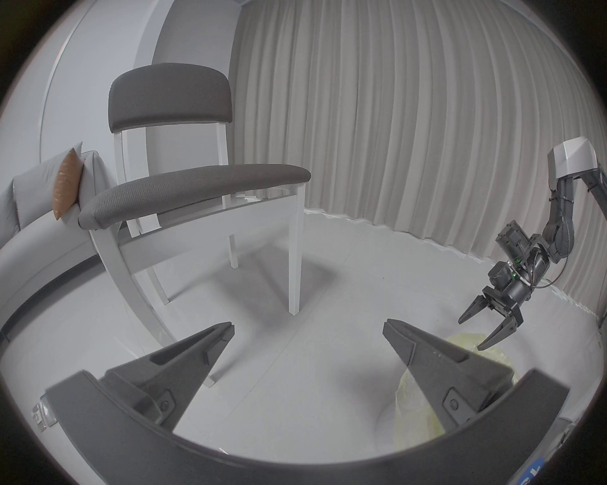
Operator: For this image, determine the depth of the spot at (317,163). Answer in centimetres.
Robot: 132.7 centimetres
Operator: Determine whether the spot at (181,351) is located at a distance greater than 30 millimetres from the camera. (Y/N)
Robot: Y
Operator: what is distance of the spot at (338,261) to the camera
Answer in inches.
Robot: 32.1 inches
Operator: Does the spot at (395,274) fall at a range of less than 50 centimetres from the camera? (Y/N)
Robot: N
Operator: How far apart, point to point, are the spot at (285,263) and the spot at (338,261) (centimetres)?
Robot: 26.9 centimetres
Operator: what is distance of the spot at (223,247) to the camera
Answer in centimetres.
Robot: 88.1 centimetres
